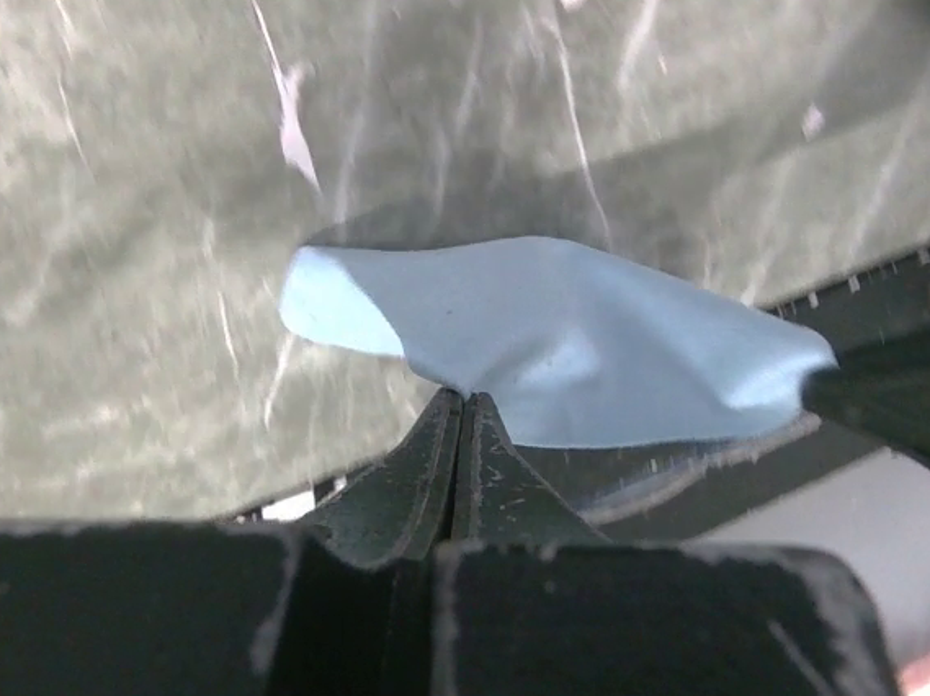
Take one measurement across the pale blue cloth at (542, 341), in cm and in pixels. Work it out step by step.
Real span ≈ 14.3 cm
Edges: (294, 258), (785, 422)
Apparent span = sqrt((785 - 294)^2 + (422 - 258)^2) = 518 px
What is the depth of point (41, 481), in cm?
21.1
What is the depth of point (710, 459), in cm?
31.3
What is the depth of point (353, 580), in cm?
4.1
